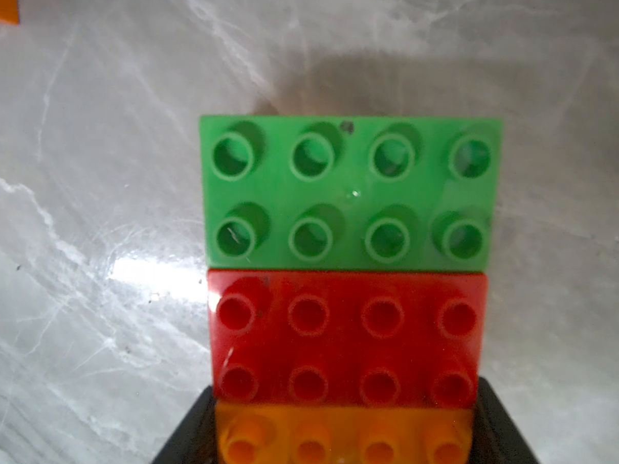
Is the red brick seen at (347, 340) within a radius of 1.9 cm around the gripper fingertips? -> no
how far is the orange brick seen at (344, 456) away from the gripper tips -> 1.5 cm
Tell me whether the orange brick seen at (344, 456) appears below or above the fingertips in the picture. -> below
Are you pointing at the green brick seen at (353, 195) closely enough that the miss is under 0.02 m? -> no
